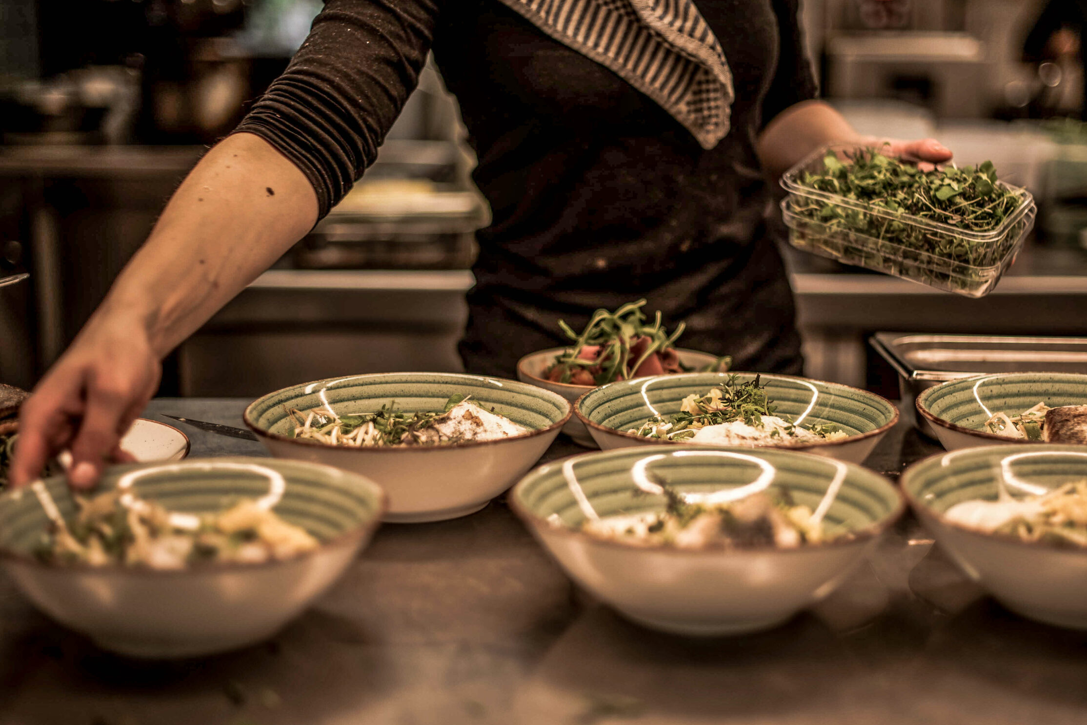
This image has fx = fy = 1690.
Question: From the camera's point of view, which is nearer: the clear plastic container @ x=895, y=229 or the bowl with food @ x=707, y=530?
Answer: the bowl with food

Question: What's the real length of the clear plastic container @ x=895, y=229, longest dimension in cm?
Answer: 18.1 cm

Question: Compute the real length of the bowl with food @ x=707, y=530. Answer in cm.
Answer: 21.0 cm

